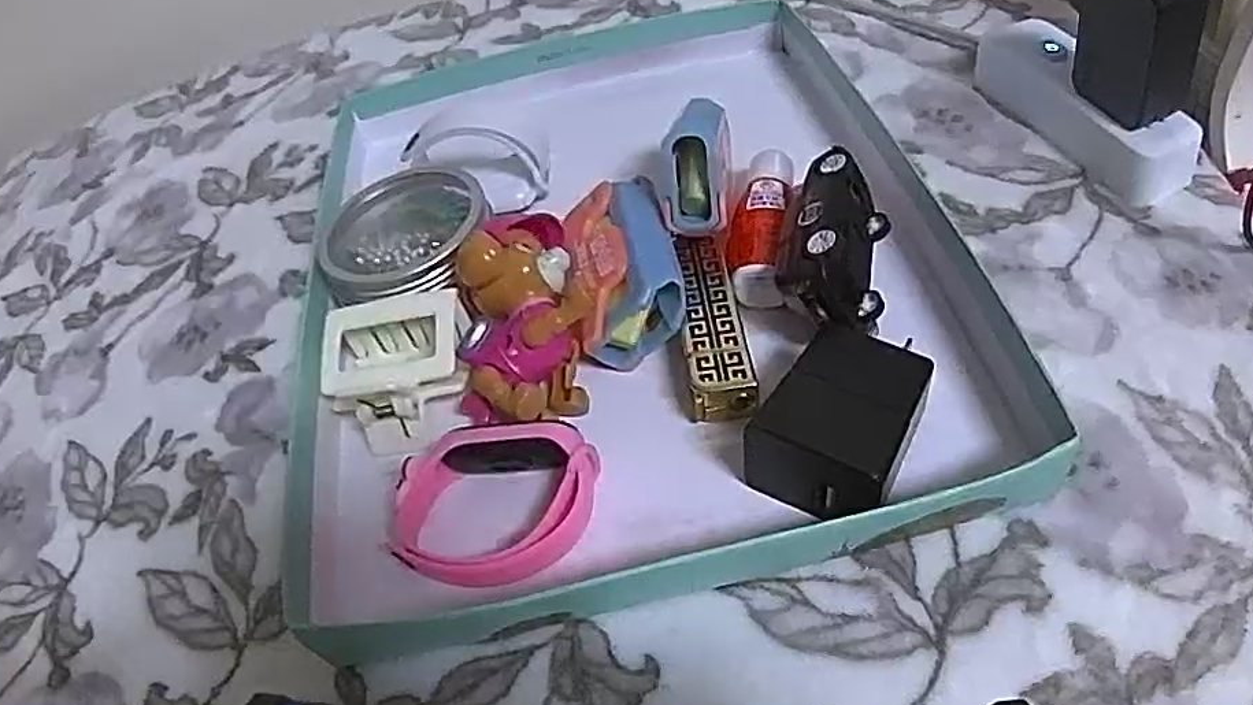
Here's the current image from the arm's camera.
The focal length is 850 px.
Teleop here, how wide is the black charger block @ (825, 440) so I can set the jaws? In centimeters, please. 4.1
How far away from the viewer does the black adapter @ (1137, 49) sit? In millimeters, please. 260
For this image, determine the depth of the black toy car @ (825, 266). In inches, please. 9.7
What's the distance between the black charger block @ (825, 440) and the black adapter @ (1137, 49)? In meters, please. 0.218
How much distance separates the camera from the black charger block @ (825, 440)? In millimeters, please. 226
